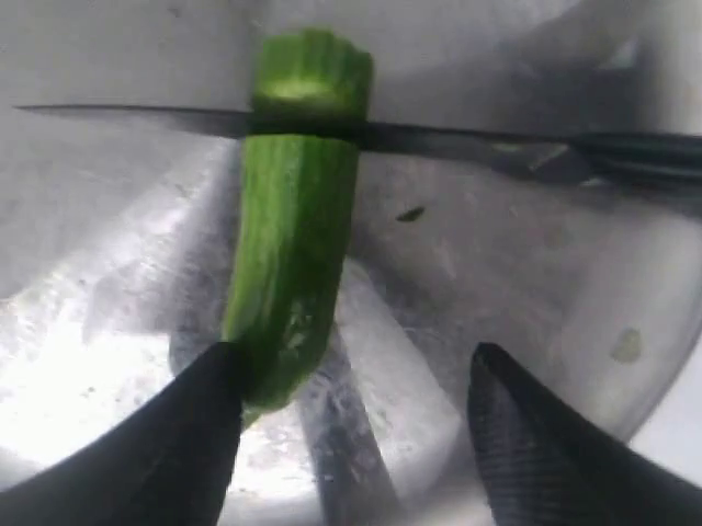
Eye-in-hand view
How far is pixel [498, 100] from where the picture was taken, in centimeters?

The camera is 14.2 cm from pixel [498, 100].

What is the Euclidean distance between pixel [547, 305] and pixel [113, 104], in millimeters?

About 123 mm.

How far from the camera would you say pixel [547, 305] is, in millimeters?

It's about 150 mm away.

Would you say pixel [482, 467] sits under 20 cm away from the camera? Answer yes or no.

Yes

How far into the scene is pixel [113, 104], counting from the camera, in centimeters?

Pixel [113, 104] sits about 12.8 cm away.

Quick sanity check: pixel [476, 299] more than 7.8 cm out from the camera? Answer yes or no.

Yes

